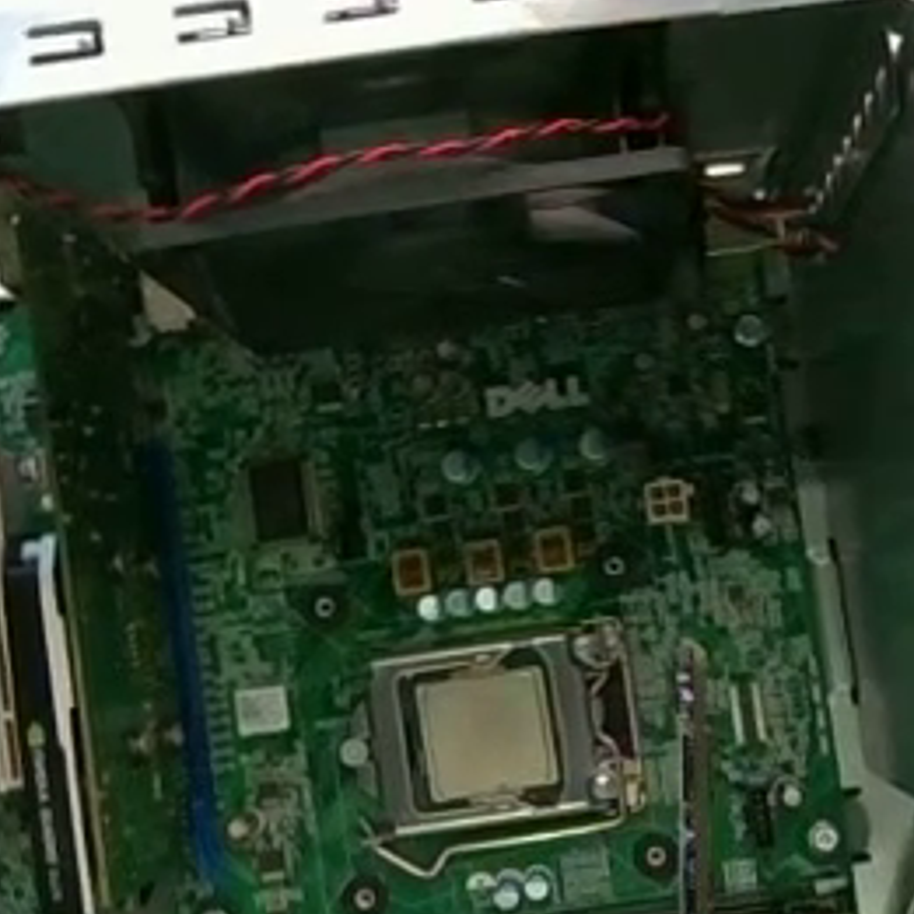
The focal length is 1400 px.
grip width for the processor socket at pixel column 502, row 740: 7 centimeters
